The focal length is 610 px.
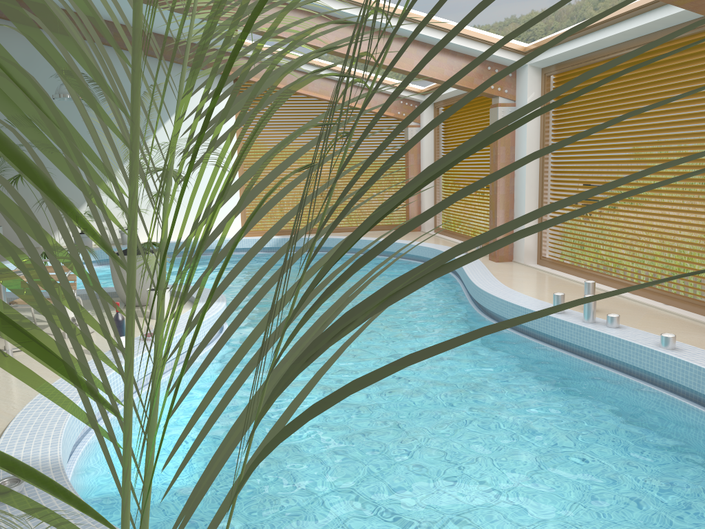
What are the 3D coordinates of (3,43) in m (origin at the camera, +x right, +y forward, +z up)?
(-7.31, 12.81, 4.64)

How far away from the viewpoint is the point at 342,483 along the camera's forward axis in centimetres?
367

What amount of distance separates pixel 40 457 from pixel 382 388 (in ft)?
8.89

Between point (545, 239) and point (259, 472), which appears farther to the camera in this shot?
point (545, 239)

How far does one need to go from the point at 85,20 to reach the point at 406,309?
732 centimetres

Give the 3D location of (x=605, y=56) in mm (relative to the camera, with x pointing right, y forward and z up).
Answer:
(3192, 7703, 2627)

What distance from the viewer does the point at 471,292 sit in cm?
811

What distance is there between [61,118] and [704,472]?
4.31m

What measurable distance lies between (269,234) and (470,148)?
529 mm

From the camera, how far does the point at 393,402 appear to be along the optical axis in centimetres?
490

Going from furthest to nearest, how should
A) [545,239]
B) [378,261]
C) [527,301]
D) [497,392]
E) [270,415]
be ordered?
[378,261] > [545,239] > [527,301] > [497,392] > [270,415]

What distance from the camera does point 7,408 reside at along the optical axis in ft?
14.1

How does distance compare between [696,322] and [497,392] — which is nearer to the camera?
[497,392]

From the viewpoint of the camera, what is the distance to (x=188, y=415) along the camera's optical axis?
4.76 meters

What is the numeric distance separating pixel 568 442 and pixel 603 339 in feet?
5.61

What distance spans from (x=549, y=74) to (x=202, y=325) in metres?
6.27

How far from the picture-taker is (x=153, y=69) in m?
13.4

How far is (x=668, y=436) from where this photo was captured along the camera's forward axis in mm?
4181

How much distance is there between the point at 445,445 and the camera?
4125 millimetres

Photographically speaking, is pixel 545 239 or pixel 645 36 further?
pixel 545 239

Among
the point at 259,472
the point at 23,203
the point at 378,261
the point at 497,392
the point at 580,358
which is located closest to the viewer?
the point at 23,203

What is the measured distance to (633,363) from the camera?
17.2 ft

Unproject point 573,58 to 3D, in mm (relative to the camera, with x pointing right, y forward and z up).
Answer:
(3039, 8382, 2822)
